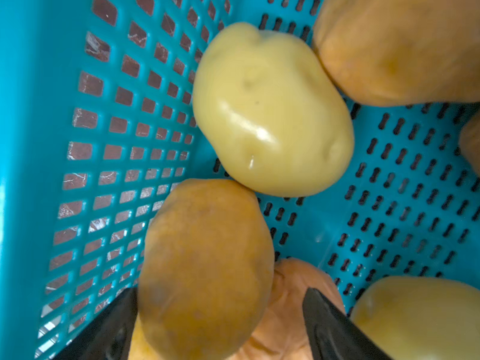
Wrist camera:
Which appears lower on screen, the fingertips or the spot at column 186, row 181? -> The fingertips are lower in the 2D image.
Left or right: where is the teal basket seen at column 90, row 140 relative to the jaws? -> The teal basket? left.
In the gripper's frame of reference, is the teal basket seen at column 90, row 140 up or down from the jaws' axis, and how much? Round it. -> The gripper should go 3 inches up.
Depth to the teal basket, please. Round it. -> The camera is 3 inches from the teal basket.
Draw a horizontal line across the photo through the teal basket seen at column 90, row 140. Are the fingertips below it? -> Yes.
